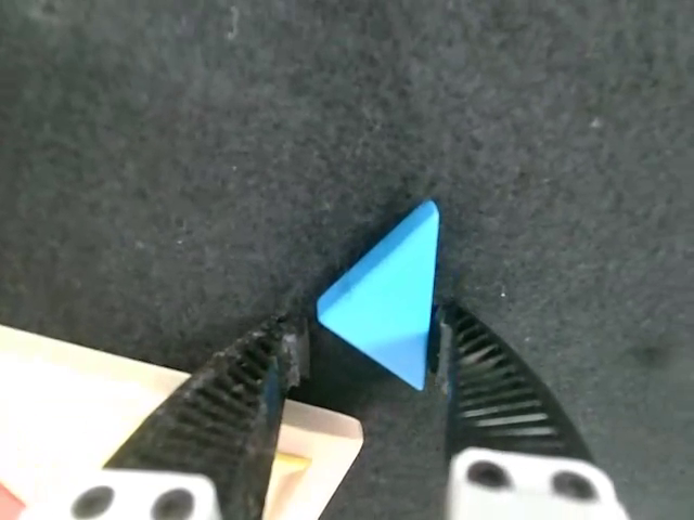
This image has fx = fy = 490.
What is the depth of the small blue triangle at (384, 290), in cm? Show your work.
Actual size ≈ 2.6 cm
Endpoints: (331, 286), (431, 295)
Size in pixels = sqrt((431 - 331)^2 + (295 - 286)^2) = 100 px
Depth = focal length * actual size / size in pixels = 490 * 2.6 / 100 = 12.7 cm
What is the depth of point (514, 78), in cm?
10.5
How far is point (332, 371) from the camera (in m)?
0.140
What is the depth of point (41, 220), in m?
0.112
